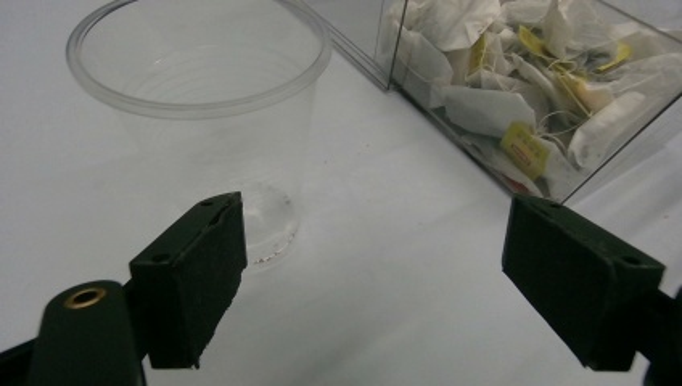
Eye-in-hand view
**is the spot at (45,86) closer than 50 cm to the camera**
yep

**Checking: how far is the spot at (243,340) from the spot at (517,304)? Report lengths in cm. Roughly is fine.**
12 cm

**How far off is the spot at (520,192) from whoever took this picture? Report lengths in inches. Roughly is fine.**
8 in

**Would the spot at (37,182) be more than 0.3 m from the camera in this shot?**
nope

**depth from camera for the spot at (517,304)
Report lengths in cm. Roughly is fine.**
16 cm

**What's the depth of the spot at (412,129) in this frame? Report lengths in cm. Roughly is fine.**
23 cm

